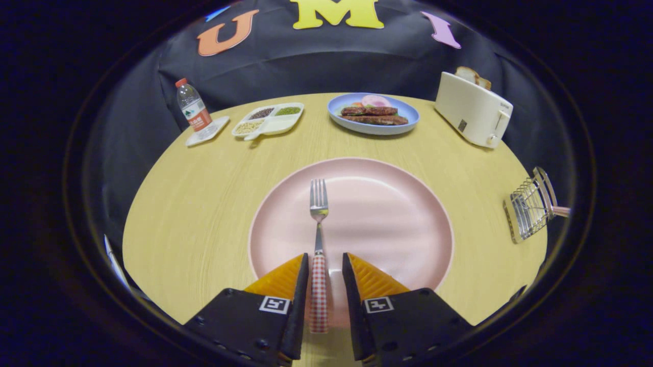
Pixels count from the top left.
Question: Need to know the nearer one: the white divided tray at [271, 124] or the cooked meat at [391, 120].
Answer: cooked meat

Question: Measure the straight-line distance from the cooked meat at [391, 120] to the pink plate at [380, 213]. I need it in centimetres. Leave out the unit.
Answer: 19.8

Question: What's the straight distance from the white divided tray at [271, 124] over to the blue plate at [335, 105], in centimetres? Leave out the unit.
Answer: 15.2

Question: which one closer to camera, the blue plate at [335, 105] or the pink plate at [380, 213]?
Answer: pink plate

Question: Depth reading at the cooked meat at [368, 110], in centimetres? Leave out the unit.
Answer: 28.1

